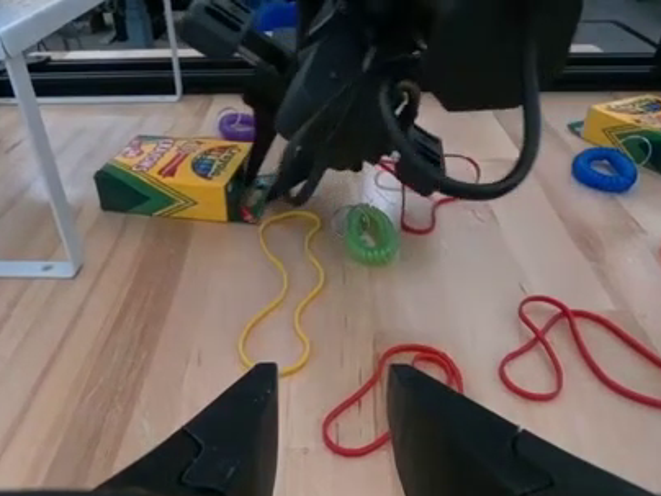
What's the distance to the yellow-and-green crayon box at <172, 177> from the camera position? It's 14.1 inches away.
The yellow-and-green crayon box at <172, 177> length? It measures roughly 4.0 inches.
